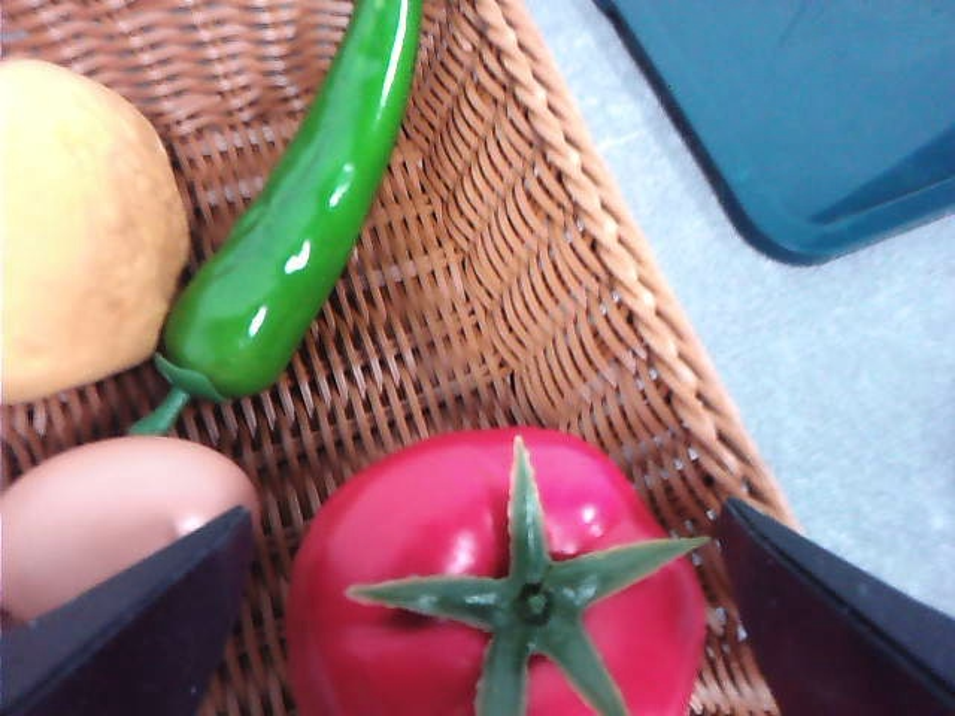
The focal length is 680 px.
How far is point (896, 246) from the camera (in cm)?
24.6
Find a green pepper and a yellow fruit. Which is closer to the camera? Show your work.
Green pepper: at (299, 225), depth: about 18.7 cm
Yellow fruit: at (75, 225), depth: about 15.8 cm
Depths: 15.8 < 18.7
Answer: yellow fruit
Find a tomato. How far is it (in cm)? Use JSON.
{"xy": [499, 578], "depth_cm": 12.0}
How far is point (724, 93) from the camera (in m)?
0.259
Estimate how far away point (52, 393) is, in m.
0.164
